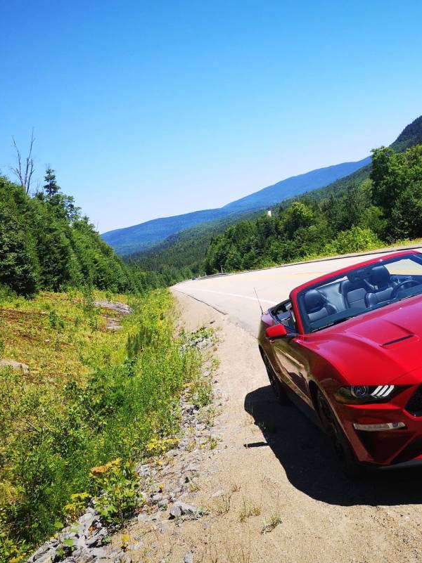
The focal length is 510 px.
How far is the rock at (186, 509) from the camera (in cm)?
414.1
